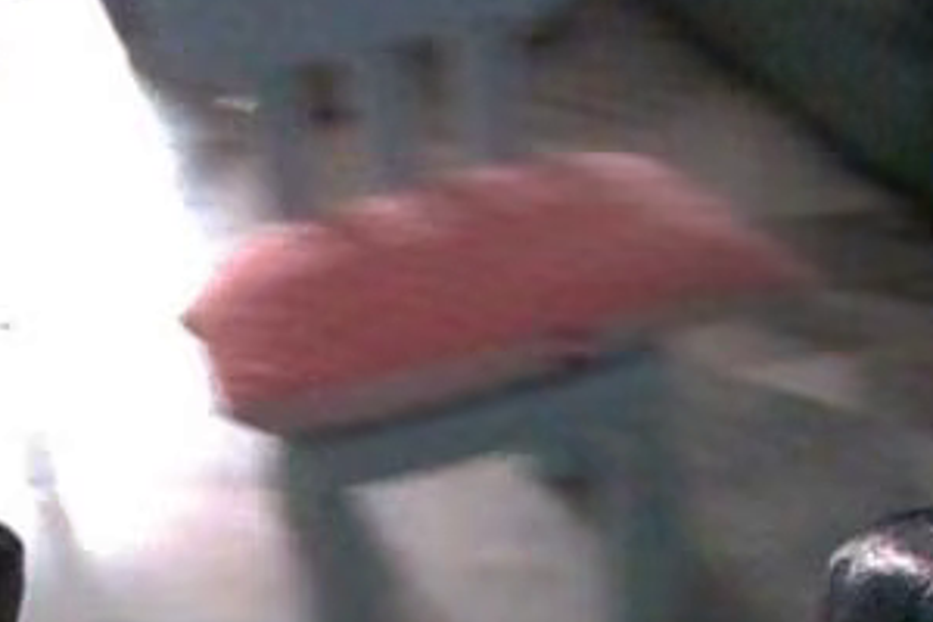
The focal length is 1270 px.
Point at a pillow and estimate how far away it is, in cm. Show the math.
Location: (480, 281)
Opposite edges: (209, 353), (724, 212)
Apparent span = √((724 - 209)² + (353 - 212)²) = 534 px
True span ≈ 39.0 cm
Distance = focal length × true span / apparent span = 1270 × 39.0 / 534 = 92.8 cm
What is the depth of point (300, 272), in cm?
91.8
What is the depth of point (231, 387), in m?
0.854
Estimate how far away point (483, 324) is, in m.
0.871
